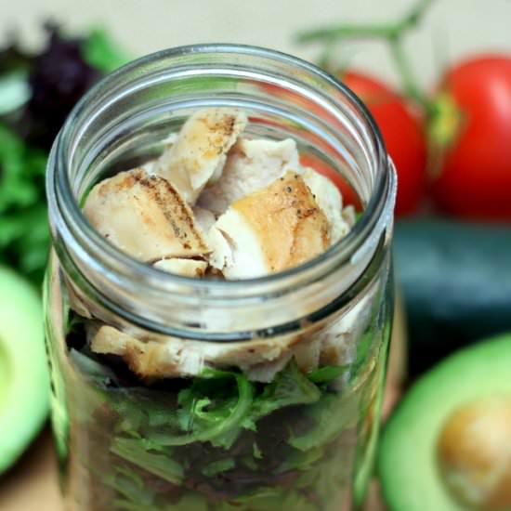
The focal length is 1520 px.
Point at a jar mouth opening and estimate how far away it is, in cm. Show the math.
Pixel: (166, 281)
Edge pixels: (49, 175), (392, 191)
Apparent size = sqrt((392 - 49)^2 + (191 - 175)^2) = 343 px
True size: about 8.1 cm
Depth = focal length * true size / apparent size = 1520 * 8.1 / 343 = 35.9 cm
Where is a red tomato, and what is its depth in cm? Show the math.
Pixel: (397, 137)
Edge pixels: (365, 75), (419, 203)
Apparent size = sqrt((419 - 365)^2 + (203 - 75)^2) = 139 px
True size: about 6.1 cm
Depth = focal length * true size / apparent size = 1520 * 6.1 / 139 = 66.7 cm
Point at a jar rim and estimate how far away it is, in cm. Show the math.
Pixel: (211, 289)
Edge pixels: (52, 230), (392, 197)
Apparent size = sqrt((392 - 52)^2 + (230 - 197)^2) = 342 px
True size: about 8.0 cm
Depth = focal length * true size / apparent size = 1520 * 8.0 / 342 = 35.6 cm
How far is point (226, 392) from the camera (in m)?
0.372
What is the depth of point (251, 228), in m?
0.374
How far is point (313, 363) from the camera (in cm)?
37.4
